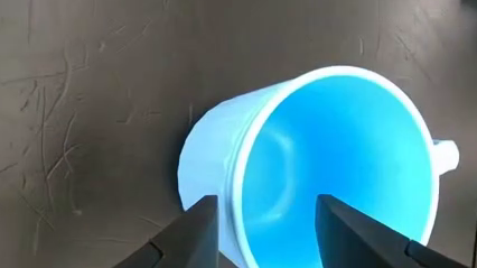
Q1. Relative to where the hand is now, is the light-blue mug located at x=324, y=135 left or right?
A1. right

